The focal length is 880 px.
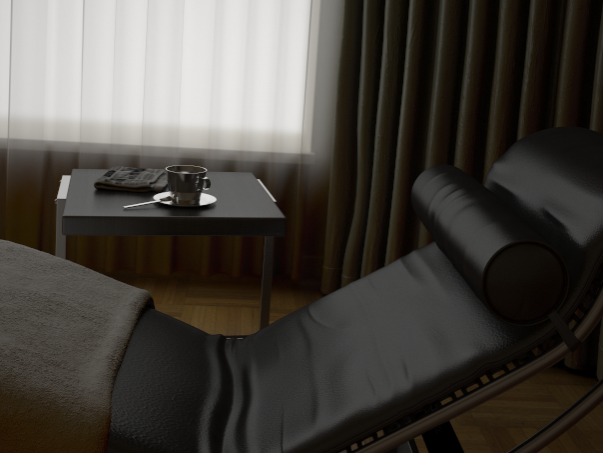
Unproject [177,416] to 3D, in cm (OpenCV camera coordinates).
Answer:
(-20, 30, 144)

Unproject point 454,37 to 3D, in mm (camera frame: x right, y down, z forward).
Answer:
(453, -557, 2563)

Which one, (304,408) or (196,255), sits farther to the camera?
(196,255)

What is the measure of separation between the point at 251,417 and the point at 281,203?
1.65 meters

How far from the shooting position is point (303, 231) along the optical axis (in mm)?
3096

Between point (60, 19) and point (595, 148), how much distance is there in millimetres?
1971

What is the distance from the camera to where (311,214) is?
310 cm

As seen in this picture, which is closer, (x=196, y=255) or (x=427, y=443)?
(x=427, y=443)

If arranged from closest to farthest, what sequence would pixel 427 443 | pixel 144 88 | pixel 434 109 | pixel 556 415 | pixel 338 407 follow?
pixel 338 407
pixel 427 443
pixel 556 415
pixel 434 109
pixel 144 88

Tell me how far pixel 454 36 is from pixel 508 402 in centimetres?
104

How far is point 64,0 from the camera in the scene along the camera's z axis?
2866 millimetres

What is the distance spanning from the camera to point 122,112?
2.97 m

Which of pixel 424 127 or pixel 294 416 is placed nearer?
pixel 294 416

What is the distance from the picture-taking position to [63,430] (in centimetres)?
126

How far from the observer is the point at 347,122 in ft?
9.59

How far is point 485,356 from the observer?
130cm

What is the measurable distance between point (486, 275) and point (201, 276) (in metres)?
2.07

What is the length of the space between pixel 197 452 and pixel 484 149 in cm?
155

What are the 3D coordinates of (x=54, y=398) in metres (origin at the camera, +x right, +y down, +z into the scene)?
(-0.35, 0.24, 1.29)

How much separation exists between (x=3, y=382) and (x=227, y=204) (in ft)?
3.03

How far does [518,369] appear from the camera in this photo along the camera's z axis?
4.25 ft

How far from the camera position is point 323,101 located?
3004mm

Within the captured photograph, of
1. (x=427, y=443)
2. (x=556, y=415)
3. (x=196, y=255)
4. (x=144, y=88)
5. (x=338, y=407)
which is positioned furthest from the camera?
(x=196, y=255)
